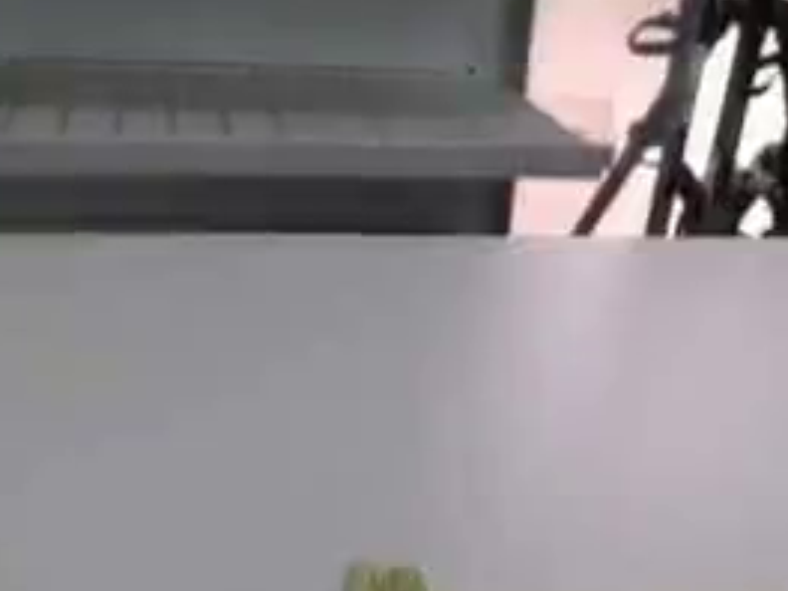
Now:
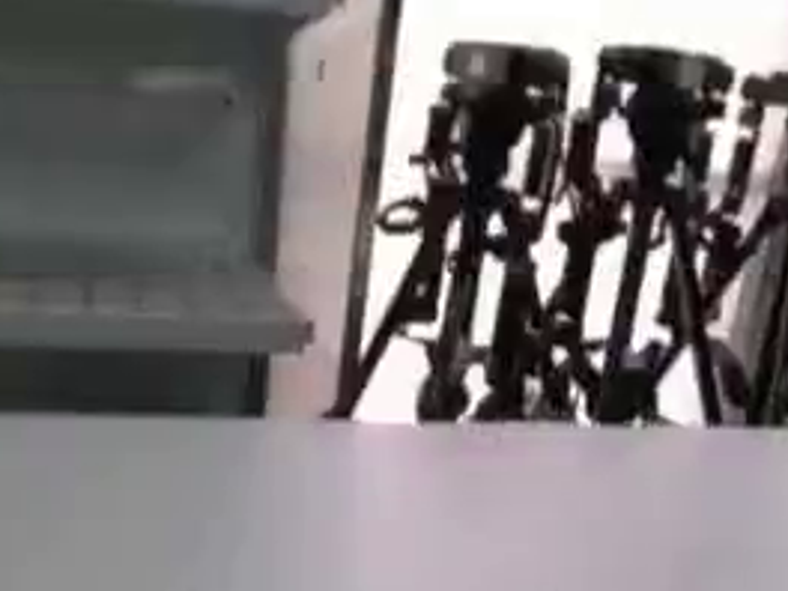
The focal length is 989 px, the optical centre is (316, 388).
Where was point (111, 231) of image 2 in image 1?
[362, 60]
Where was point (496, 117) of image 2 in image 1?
out of view
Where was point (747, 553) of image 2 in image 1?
out of view
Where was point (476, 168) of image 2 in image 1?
out of view
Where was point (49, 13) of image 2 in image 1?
out of view
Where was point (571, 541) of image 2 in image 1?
out of view
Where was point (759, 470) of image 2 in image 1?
out of view
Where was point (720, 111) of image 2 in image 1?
out of view
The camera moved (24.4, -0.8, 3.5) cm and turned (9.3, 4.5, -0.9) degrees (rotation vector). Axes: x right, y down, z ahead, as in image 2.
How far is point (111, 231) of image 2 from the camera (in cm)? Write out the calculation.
Match in image 1: (362, 60)
Lens distortion: small
Corrected for the turn = (362, 60) rotated by (-9.3, -4.5, 0.9) degrees = (288, 231)
Disparity in x = 288 - 111 = 177 px
Pixels from centre = 288 - 316 = -28 px
Depth = (focal length * move right - pixels from centre * move ahead) / disparity = (989 * 24.4 - (-28) * 3.5) / 177 = (24131.6 - (-98)) / 177 = 24229.6 / 177 = 136.9 cm
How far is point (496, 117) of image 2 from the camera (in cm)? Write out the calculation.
Match in image 1: out of view, so can't triangulate
Depth: about 122.9 cm
